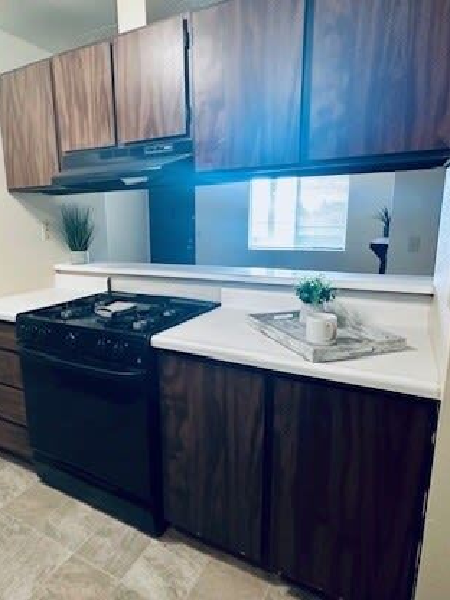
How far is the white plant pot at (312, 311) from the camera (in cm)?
138.6
